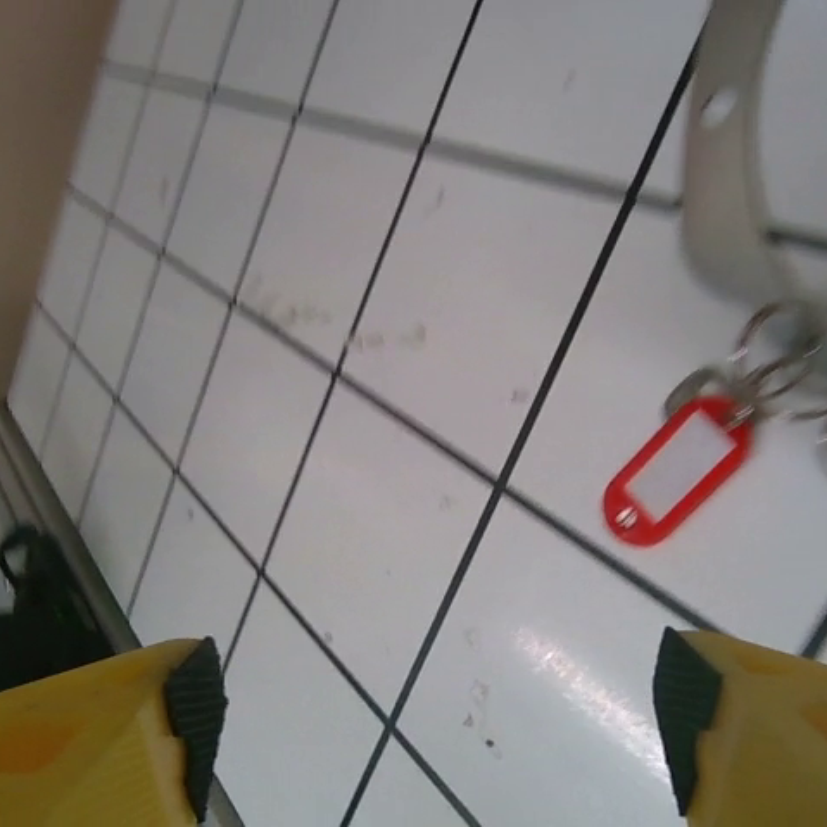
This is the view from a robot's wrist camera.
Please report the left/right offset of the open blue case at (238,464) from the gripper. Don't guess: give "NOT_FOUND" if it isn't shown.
NOT_FOUND

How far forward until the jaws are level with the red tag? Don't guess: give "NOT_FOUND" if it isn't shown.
Approx. 3.7 inches.

